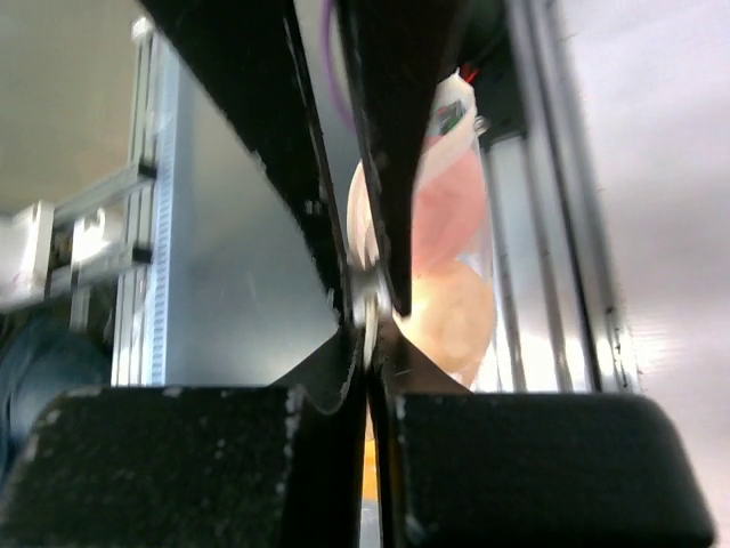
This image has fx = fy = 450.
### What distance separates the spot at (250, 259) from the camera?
About 48cm.

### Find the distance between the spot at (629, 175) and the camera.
About 30cm.

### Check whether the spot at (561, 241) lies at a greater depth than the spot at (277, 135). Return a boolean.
True

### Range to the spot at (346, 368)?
About 10cm.

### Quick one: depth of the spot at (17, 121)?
About 98cm.

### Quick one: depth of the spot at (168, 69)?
About 62cm.

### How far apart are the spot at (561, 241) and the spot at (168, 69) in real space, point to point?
About 59cm.

